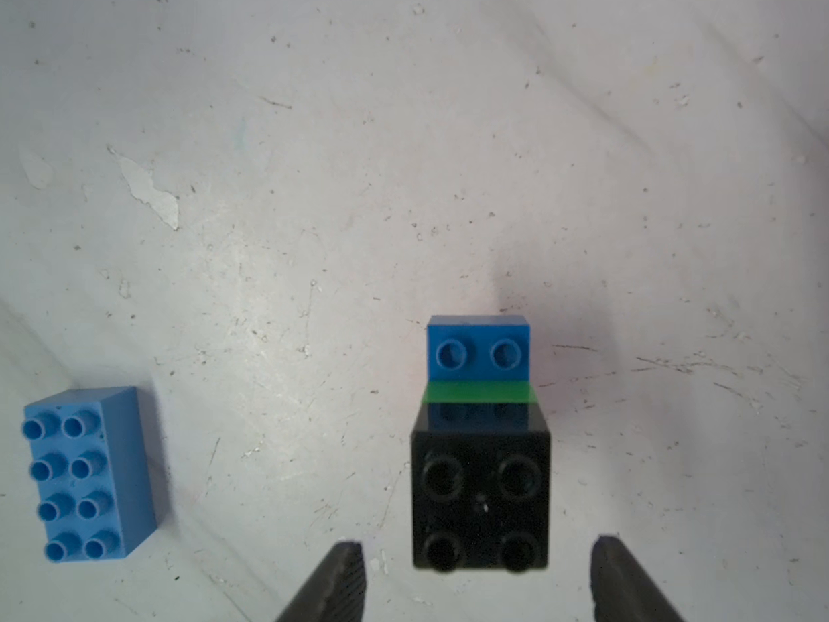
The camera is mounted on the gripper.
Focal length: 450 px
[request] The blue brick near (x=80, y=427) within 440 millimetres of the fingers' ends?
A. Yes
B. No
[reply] A. Yes
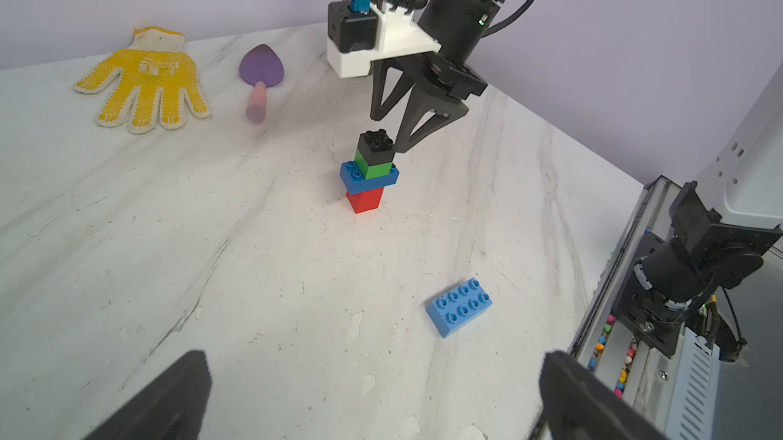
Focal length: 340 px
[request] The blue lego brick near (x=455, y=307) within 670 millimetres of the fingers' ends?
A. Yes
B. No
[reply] A. Yes
